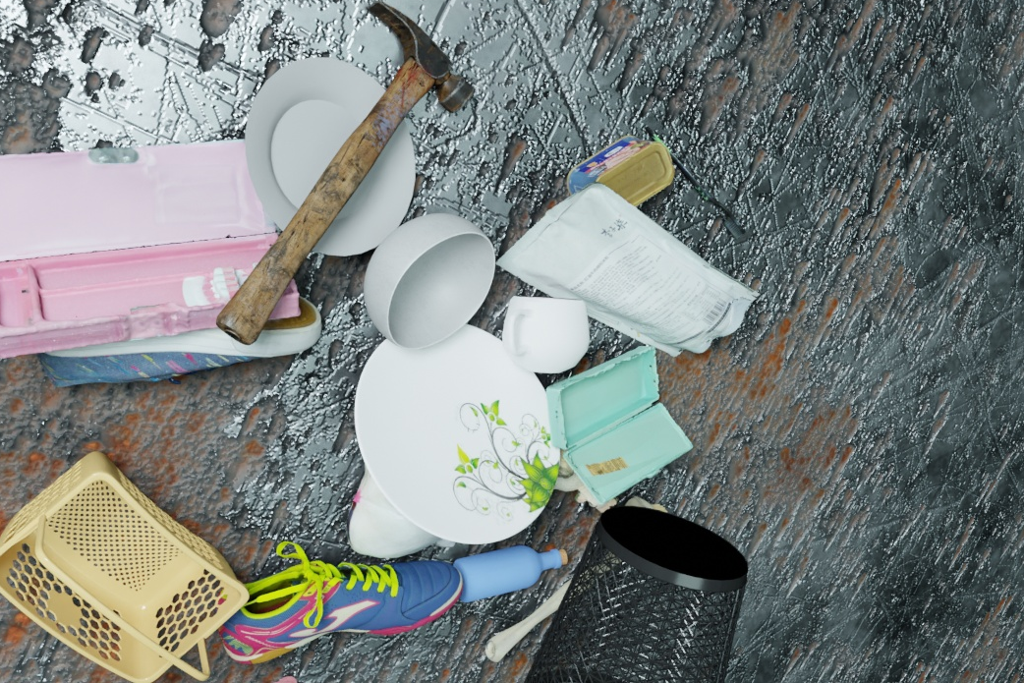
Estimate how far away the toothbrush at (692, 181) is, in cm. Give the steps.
Edge pixels: (650, 127), (744, 240)
Actual span parallel to the image plane ≈ 16.5 cm
Span in pixels = √((744 - 650)² + (240 - 127)²) = 147 px
Focal length ≈ 900 px
Distance from the camera = focal length × actual span / span in pixels = 900 × 16.5 / 147 = 101.0 cm
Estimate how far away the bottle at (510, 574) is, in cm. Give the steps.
Edge pixels: (462, 580), (566, 558)
Actual span parallel to the image plane ≈ 12.0 cm
Span in pixels = √((566 - 462)² + (580 - 558)²) = 106 px
Distance from the camera = focal length × actual span / span in pixels = 900 × 12.0 / 106 = 101.9 cm
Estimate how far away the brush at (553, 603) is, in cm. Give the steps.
Edge pixels: (486, 655), (658, 503)
Actual span parallel to the image plane ≈ 27.3 cm
Span in pixels = √((658 - 486)² + (655 - 503)²) = 230 px
Distance from the camera = focal length × actual span / span in pixels = 900 × 27.3 / 230 = 106.8 cm
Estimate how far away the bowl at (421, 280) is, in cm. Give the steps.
Edge pixels: (429, 214), (429, 347)
Actual span parallel to the image plane ≈ 12.5 cm
Span in pixels = 347 - 214 = 133 px
Distance from the camera = focal length × actual span / span in pixels = 900 × 12.5 / 133 = 84.6 cm
